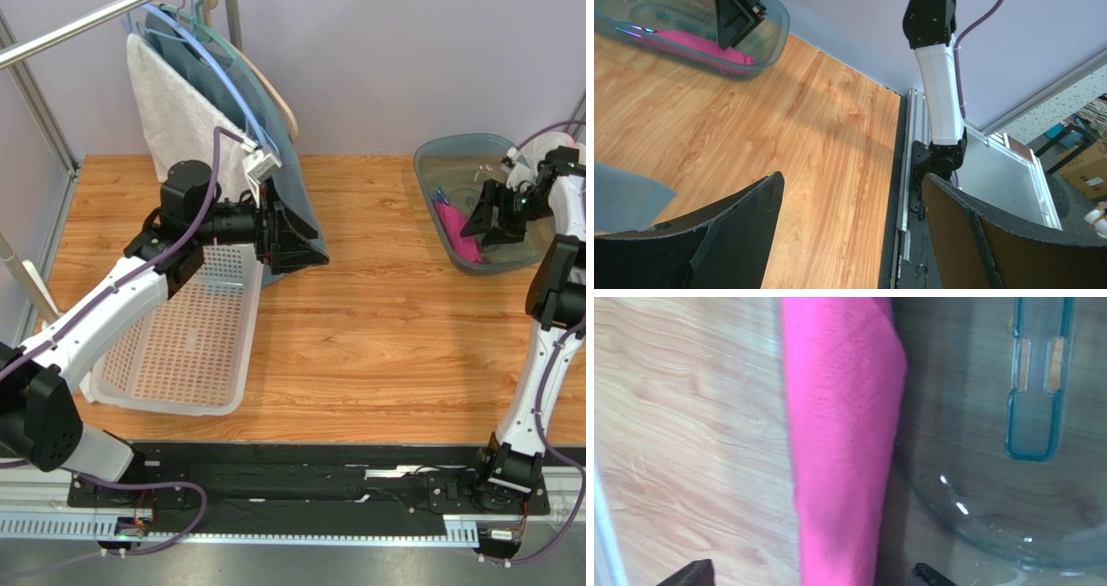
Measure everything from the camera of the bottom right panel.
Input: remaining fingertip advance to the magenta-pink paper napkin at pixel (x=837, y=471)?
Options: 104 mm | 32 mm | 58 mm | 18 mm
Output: 18 mm
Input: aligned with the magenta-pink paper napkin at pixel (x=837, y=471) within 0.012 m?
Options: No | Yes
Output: No
